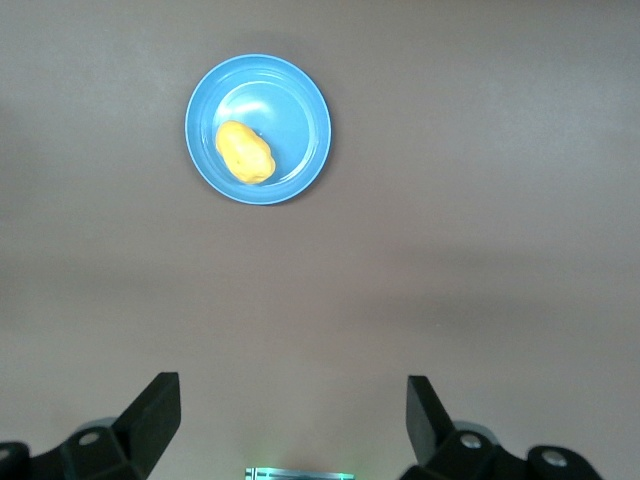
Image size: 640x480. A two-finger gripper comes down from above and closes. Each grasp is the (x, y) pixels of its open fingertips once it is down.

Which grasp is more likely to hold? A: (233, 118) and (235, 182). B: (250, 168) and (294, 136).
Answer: A

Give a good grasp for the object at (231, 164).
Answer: [[222, 166], [272, 136]]

